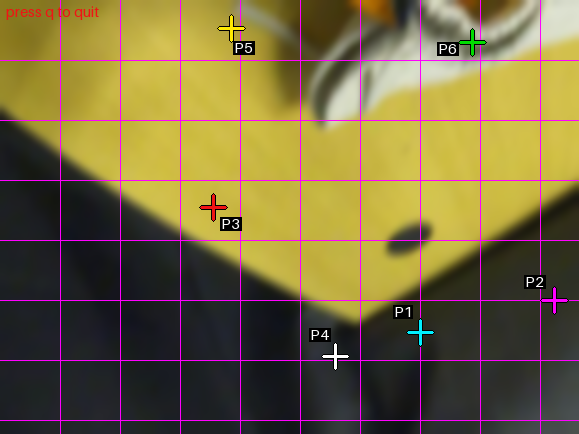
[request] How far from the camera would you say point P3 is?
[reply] 32.3 cm
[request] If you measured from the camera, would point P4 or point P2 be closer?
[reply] Point P2
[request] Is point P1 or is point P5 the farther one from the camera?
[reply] Point P1
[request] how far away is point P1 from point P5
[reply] 48.4 cm
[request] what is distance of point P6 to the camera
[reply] 12.2 cm
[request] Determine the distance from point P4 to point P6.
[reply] 57.0 cm
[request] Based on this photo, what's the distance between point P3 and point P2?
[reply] 42.0 cm
